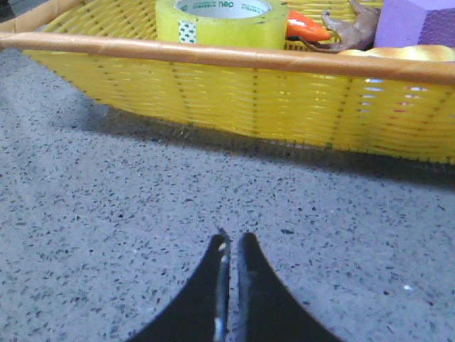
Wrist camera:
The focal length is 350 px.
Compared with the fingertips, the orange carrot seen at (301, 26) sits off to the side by 72 mm to the right.
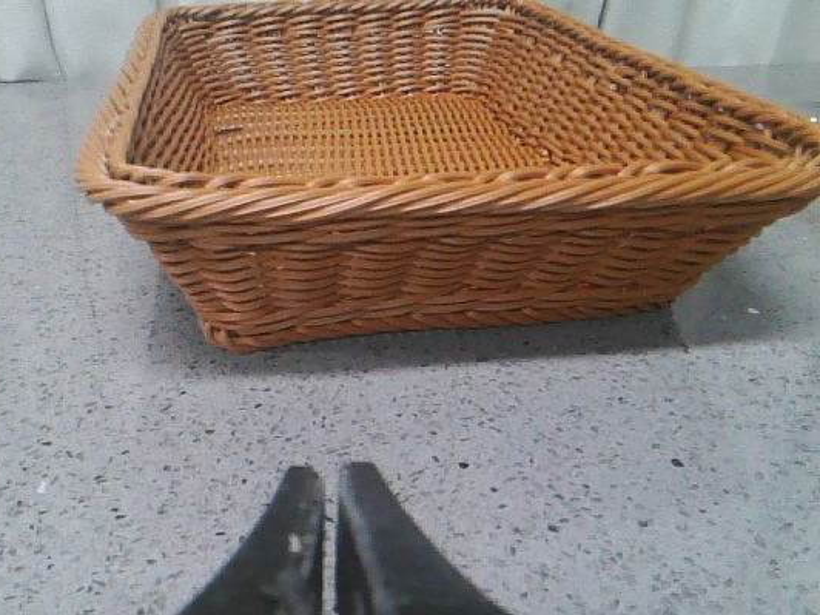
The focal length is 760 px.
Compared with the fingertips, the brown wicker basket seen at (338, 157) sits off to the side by 10 mm to the right.
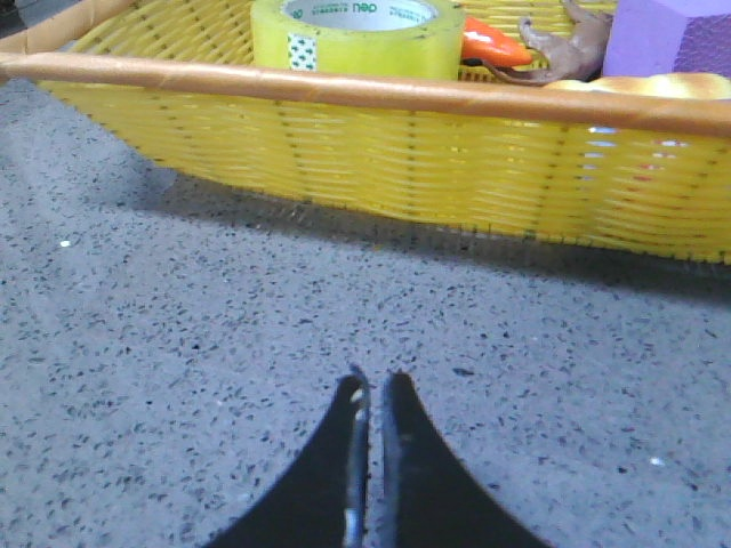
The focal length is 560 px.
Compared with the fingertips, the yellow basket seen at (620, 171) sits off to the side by 78 mm to the right.
